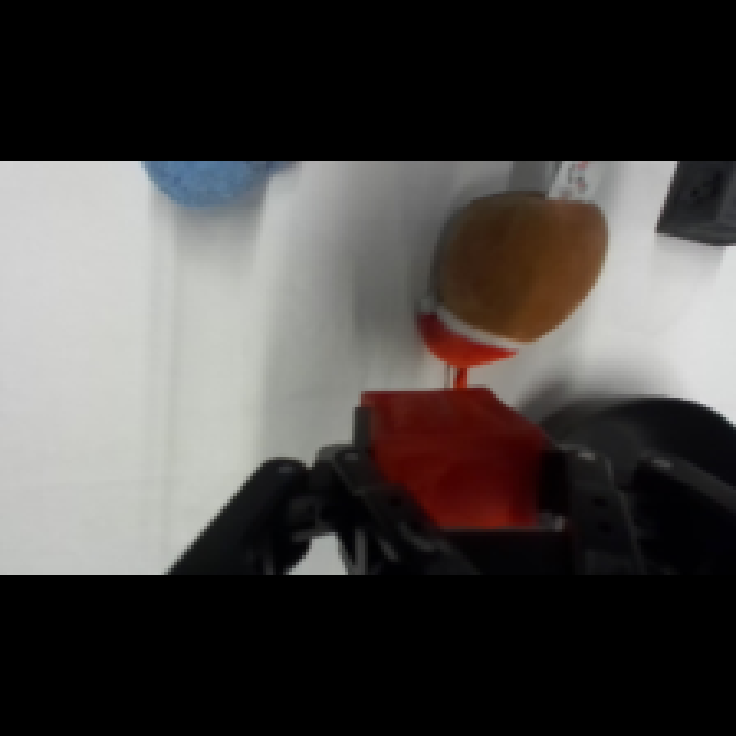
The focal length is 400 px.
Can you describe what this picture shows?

A black robot gripper holds a red block above a white surface, with a brown and red rounded object, a round black item, a blue fuzzy object and a dark boxy item around it.

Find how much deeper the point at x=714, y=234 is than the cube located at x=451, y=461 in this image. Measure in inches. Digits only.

6.5

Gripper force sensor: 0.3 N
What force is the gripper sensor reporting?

0.3 N

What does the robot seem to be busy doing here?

Picking up or moving a red block

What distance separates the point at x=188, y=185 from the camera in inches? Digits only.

8.6

